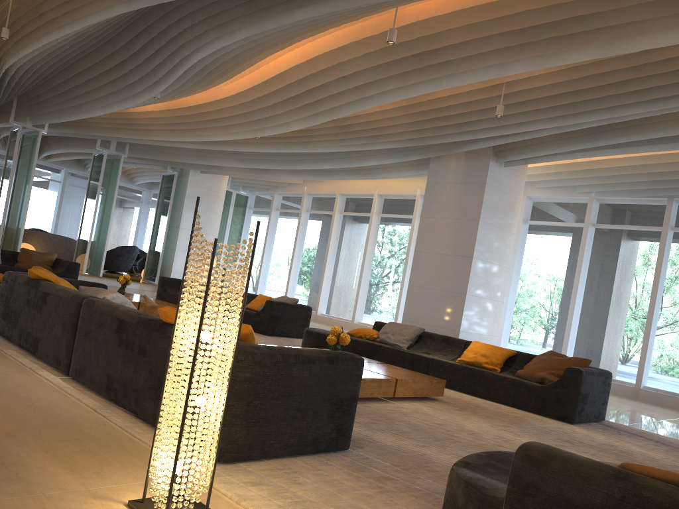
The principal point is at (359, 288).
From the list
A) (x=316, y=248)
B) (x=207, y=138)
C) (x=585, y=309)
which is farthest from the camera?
(x=316, y=248)

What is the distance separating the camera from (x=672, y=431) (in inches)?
271

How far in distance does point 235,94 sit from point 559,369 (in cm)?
730

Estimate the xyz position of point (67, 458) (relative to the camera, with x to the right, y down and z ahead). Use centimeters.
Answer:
(-129, 75, 260)

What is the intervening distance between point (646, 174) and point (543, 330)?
3.43m

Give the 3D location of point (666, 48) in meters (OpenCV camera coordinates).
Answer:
(3.10, -2.44, 5.96)

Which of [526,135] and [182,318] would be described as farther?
[526,135]

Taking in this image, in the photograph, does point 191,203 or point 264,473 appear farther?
point 191,203

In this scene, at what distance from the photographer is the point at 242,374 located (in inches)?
111

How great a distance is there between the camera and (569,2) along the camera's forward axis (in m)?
5.35

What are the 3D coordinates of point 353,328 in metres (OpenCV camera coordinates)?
(-0.17, 1.00, 14.73)

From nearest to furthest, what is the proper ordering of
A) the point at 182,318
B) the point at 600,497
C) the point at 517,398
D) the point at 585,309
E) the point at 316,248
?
the point at 600,497
the point at 182,318
the point at 517,398
the point at 585,309
the point at 316,248

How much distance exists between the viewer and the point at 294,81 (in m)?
8.58

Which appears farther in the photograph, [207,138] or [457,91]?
[207,138]

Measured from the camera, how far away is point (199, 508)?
227 centimetres

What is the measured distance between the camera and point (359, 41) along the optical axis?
7.27 meters

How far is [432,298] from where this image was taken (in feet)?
33.5

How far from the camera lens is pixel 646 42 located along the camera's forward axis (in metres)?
5.17

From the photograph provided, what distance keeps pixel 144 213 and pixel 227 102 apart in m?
14.2

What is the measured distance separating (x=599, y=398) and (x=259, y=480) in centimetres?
476

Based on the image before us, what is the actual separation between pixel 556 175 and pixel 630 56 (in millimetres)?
4989

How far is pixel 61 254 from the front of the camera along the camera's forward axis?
659 inches

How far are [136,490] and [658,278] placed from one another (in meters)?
9.79
